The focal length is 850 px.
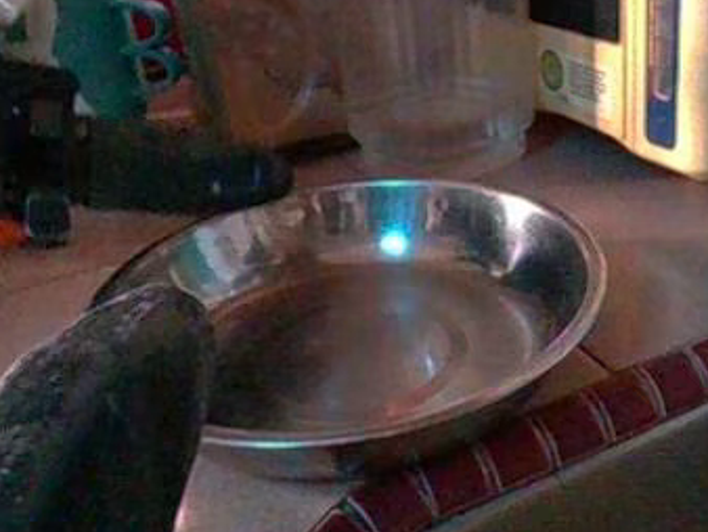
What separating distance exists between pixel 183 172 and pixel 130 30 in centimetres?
23.9

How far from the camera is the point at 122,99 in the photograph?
52.0cm

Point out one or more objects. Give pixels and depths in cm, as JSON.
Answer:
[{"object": "bowl", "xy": [371, 300], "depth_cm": 31.7}]

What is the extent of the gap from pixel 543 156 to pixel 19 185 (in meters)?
0.244

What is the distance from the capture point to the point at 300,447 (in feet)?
0.717

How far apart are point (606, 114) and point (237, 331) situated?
7.35 inches

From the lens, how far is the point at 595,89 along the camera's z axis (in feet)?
1.203

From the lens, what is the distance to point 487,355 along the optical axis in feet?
0.911

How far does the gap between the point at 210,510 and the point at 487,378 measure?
0.094 m

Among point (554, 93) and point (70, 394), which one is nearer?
point (70, 394)

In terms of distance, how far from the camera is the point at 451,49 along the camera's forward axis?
1.304ft

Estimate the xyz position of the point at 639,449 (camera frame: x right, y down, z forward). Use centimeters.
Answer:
(8.8, 5.6, 24.8)

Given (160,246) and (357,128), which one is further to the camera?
(357,128)

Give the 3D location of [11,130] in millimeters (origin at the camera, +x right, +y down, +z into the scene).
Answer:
(-110, -44, 282)

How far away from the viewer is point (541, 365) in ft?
0.771

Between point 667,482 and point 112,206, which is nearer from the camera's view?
point 667,482

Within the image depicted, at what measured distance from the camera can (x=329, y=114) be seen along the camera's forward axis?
44.9cm

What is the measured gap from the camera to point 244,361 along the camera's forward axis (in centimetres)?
29.5
